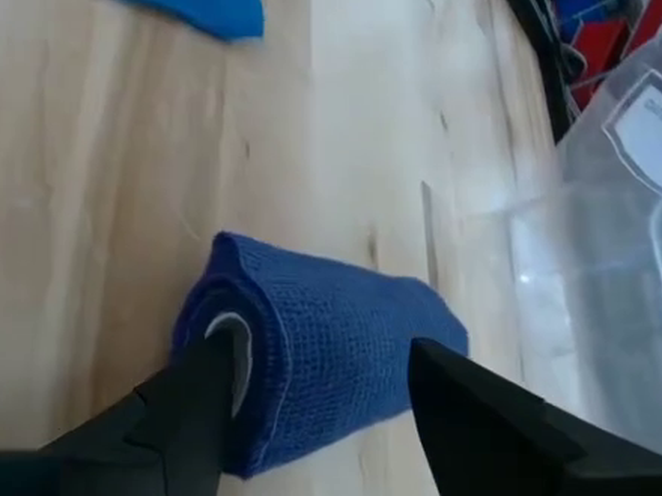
Input: Determine the lateral and vertical displacement of the end effector required to align it with the cloth at (334, 314) in the gripper frame. Reply in plain English.
Output: 0.2 centimeters to the right and 0.6 centimeters up, roughly.
Input: How far does the arm still need to advance before the fingertips are even with the cloth at (334, 314)? Reply in plain English.
Output: Around 0.6 centimeters forward.
